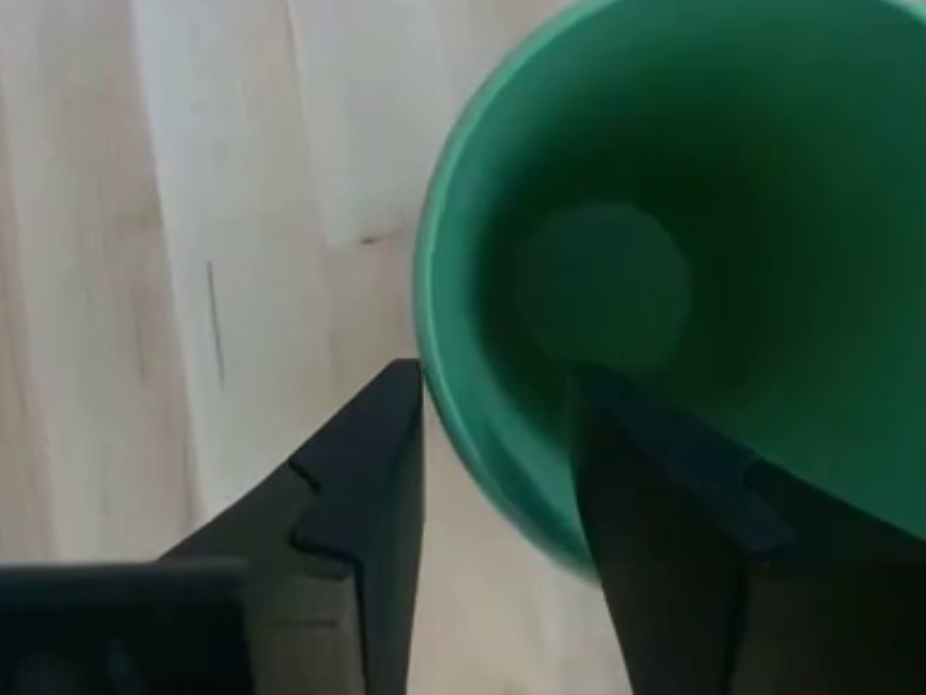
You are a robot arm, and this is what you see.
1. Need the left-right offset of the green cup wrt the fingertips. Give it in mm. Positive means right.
57
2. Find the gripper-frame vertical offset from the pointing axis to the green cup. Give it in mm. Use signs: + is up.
5
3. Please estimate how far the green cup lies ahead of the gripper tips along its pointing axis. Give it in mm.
66
